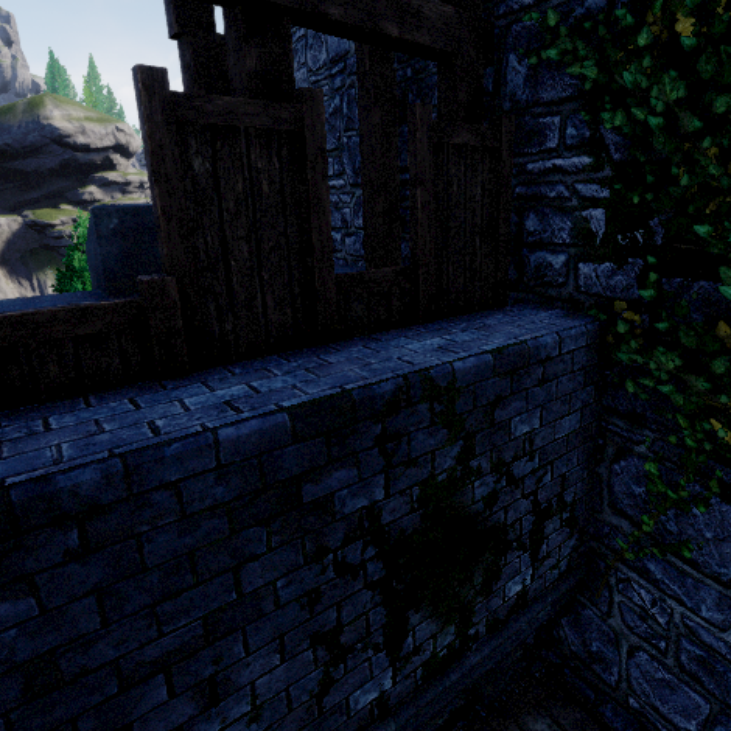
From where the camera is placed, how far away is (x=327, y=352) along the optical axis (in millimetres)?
3509

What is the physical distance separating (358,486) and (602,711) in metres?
4.15

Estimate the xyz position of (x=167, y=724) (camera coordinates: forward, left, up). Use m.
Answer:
(2.63, 0.95, -1.75)

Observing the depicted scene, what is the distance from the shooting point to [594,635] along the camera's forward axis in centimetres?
498

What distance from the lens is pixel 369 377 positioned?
2.98 meters

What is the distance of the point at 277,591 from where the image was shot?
281 centimetres

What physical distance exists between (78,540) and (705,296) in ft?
13.1

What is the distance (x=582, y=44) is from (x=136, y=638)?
4.79m

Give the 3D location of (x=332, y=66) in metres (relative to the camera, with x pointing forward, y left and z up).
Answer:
(7.51, 0.48, 4.59)

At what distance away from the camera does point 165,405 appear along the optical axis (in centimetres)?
273

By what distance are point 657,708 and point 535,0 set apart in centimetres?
649

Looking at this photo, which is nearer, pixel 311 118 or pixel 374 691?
pixel 311 118

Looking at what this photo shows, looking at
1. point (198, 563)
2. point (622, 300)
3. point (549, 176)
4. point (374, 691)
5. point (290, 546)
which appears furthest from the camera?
point (549, 176)

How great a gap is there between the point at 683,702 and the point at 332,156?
8126mm

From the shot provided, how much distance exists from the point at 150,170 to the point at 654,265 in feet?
11.6

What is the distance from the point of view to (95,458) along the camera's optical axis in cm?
220

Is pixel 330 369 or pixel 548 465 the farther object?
pixel 548 465

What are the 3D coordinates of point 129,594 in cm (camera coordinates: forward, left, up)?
(236, 102, -100)

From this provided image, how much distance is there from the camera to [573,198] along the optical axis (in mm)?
4177

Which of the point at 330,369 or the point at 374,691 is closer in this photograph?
the point at 330,369

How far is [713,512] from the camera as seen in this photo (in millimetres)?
3630

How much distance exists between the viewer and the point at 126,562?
7.60 ft

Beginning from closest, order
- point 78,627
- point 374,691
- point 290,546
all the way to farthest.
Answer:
point 78,627, point 290,546, point 374,691
